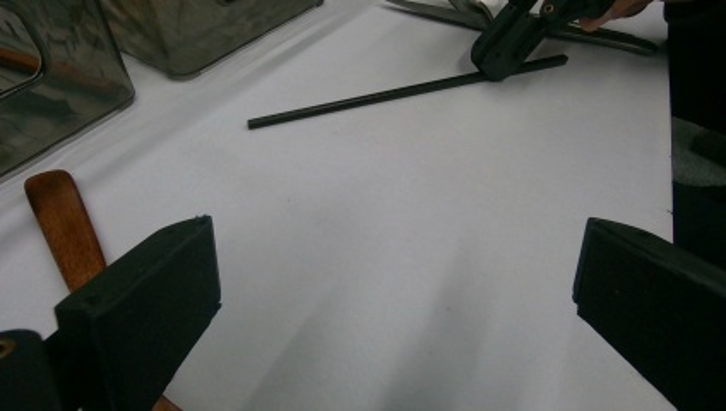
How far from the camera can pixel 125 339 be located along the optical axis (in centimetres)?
5.7

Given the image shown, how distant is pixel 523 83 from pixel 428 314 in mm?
188

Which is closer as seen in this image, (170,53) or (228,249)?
(228,249)

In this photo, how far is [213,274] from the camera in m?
0.082

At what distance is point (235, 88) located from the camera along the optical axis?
0.696 feet

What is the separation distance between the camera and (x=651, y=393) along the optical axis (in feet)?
0.437

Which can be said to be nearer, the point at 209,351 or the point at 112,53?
the point at 209,351

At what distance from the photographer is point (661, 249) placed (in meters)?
0.067

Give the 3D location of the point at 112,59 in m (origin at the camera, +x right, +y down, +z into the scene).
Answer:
(-0.118, -0.069, 0.173)

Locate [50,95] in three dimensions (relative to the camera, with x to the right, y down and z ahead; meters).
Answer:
(-0.132, -0.047, 0.155)

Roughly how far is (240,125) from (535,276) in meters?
0.159

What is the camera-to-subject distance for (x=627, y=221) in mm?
185

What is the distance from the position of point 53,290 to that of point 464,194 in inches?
6.74

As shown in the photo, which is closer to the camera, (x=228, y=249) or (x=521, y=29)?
(x=228, y=249)

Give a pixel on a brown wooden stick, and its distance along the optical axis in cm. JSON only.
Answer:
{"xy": [60, 225], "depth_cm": 13.9}

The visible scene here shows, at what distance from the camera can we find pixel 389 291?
146 millimetres

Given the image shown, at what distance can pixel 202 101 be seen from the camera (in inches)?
7.95
